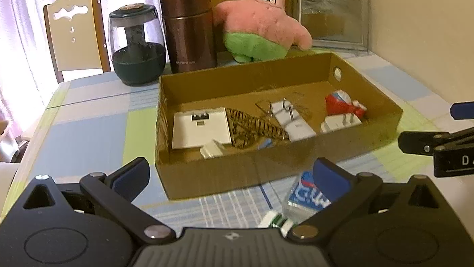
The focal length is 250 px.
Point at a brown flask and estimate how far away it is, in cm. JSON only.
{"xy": [187, 10], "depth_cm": 48.4}
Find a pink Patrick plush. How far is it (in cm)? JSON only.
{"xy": [258, 29], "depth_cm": 51.8}
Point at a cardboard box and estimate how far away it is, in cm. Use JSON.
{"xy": [303, 79], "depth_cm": 49.2}
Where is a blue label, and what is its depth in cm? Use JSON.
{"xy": [306, 195], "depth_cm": 24.7}
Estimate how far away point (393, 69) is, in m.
0.546
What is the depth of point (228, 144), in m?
0.357
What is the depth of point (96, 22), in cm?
99.3
